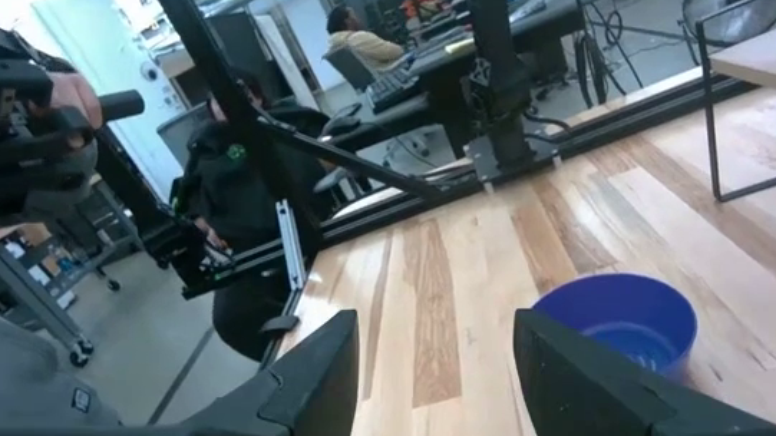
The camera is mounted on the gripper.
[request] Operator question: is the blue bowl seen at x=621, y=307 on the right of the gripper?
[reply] Yes.
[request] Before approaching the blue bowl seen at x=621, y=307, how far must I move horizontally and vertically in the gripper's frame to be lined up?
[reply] Right 17.2 centimeters, then down 12.1 centimeters.
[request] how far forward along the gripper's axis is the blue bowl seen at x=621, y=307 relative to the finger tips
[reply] About 23.3 centimeters.
